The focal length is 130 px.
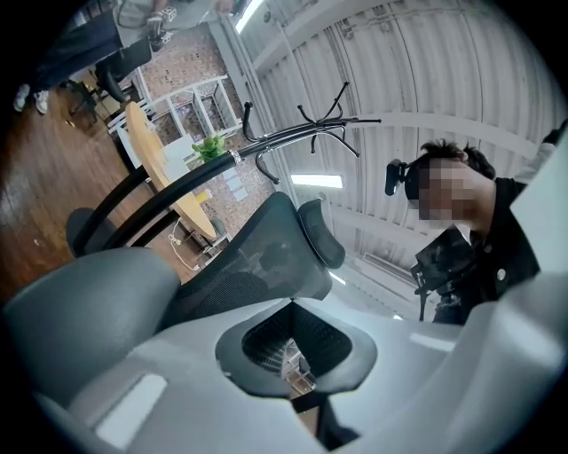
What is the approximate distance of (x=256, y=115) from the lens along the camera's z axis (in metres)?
2.30

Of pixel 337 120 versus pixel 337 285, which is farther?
pixel 337 285

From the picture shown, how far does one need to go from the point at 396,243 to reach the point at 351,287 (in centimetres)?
226.6

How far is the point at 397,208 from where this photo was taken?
160.7 cm

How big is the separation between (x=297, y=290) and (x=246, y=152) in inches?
19.10

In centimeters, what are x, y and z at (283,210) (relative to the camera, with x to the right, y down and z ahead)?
(-1.2, -6.2, 43.6)

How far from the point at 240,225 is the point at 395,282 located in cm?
322.0

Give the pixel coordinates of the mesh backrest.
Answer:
[256,266]

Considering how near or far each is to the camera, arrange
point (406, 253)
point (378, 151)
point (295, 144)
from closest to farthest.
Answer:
point (378, 151), point (406, 253), point (295, 144)

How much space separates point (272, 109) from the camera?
2.14m

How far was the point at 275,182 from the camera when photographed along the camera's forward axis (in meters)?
0.38

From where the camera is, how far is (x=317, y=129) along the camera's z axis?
44.7cm

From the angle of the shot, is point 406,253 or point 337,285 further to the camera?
point 337,285

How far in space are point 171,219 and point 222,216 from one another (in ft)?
6.34

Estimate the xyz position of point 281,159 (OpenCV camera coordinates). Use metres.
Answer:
(-0.108, -1.405, 2.492)

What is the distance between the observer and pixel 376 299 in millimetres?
2812

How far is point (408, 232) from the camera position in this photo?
1.58 m

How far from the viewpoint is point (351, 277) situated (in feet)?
10.33
